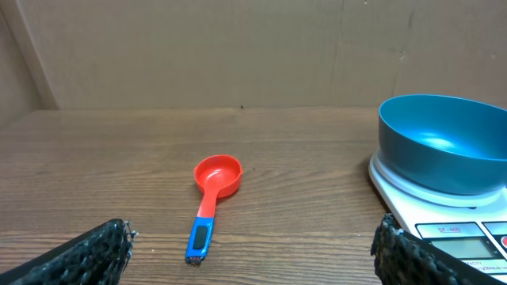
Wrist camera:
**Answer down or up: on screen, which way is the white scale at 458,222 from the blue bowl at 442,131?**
Down

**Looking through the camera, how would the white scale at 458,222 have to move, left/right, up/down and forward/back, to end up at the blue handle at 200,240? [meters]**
Left: 0.279 meters, down: 0.018 meters, back: 0.003 meters

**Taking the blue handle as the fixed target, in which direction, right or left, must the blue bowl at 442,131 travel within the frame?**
Left

